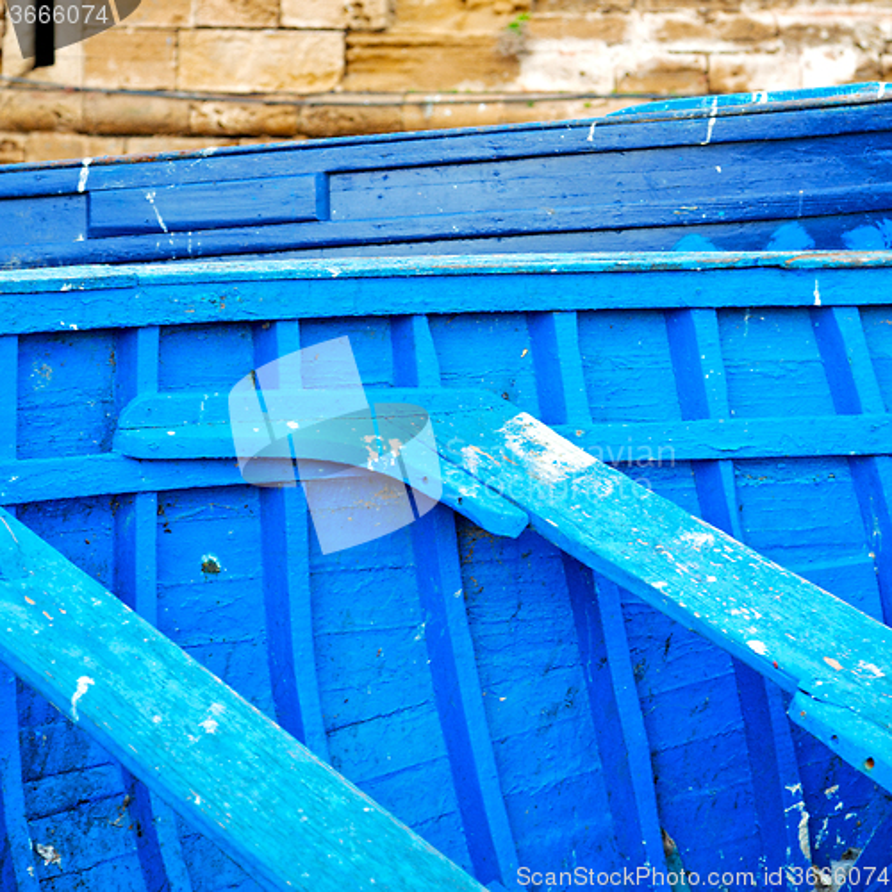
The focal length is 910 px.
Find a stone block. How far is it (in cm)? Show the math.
Position in the image: (425, 63)
Edge pixels: (346, 61), (518, 63)
Apparent span = √((518 - 346)² + (63 - 61)²) = 172 px
Actual span ≈ 58.0 cm
Distance from the camera = focal length · actual span / apparent span = 910 · 58.0 / 172 = 306.9 cm
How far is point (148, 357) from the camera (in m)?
1.198
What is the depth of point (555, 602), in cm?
126.3
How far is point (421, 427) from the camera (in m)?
1.194
